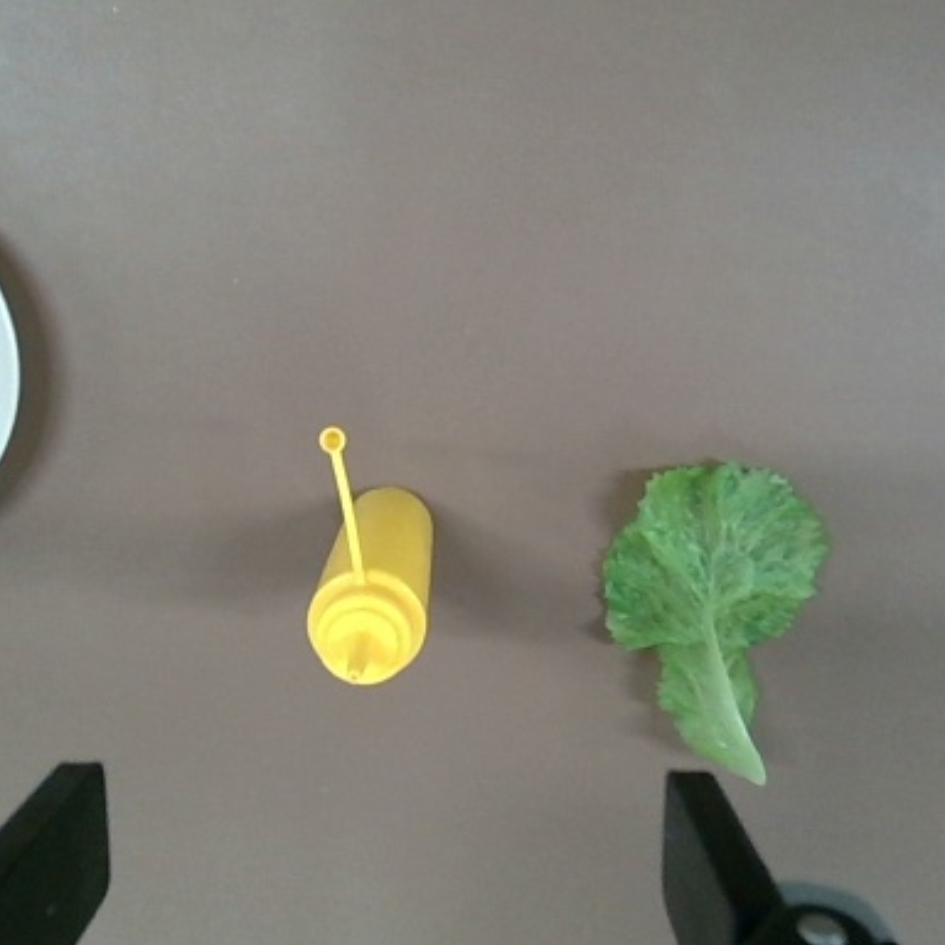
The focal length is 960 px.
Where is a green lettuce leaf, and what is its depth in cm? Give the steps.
Pixel: (709, 574)
Endpoints: (672, 714), (741, 465)
Apparent span = √((741 - 672)² + (714 - 465)²) = 258 px
Actual span ≈ 14.0 cm
Depth = focal length · actual span / apparent span = 960 · 14.0 / 258 = 52.1 cm
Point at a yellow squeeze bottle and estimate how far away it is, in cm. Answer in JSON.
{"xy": [370, 599], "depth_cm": 37.3}
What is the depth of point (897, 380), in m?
0.501
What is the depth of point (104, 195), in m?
0.480
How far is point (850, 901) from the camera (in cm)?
56.7
